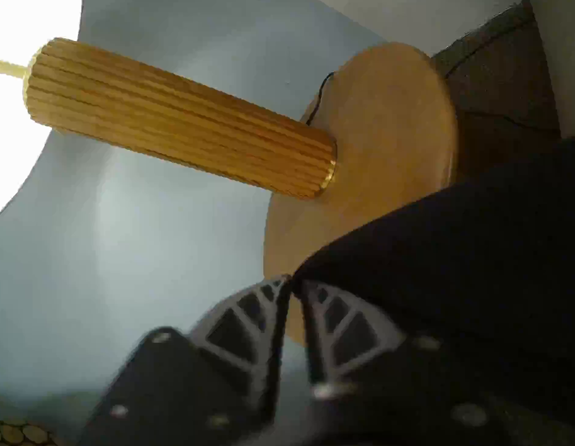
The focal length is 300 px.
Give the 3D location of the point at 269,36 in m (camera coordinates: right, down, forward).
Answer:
(-0.059, -0.602, 0.886)

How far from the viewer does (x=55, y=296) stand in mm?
605

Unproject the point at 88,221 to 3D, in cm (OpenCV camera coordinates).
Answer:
(-45.7, 0.1, 64.4)

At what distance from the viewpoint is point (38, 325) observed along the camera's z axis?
1.921 feet

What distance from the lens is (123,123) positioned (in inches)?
13.55

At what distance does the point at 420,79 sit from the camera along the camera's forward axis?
319 mm

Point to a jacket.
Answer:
(494, 262)

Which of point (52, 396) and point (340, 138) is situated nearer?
point (340, 138)

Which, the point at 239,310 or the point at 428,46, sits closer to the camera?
the point at 239,310

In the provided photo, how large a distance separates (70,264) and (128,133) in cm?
44.8

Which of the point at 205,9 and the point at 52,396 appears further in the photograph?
the point at 205,9

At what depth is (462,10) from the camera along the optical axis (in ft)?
2.90

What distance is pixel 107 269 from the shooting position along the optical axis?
2.150 feet

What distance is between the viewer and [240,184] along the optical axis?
80.0 centimetres

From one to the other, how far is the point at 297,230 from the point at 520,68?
0.91 metres

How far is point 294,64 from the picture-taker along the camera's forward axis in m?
0.92

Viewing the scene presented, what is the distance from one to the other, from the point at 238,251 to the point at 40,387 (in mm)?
576

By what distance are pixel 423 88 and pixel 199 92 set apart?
0.915 feet
